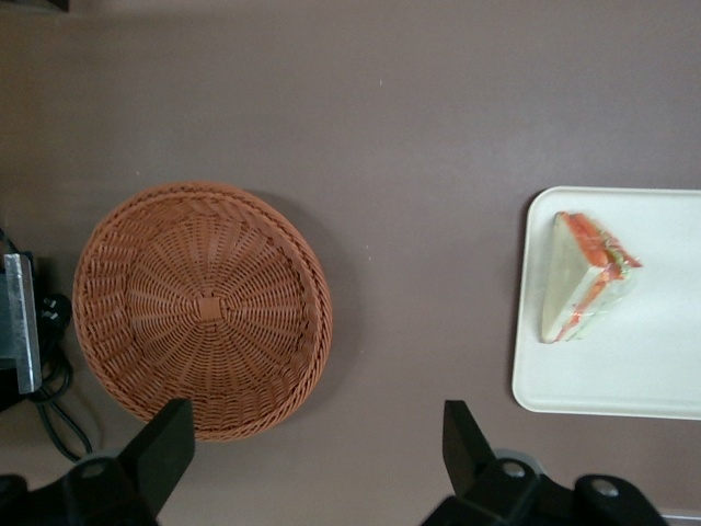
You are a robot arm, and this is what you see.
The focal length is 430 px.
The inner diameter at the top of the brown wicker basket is 27.4 centimeters.
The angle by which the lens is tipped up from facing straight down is 9 deg.
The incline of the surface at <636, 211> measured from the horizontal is 0 deg.
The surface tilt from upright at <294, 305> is 82 deg.
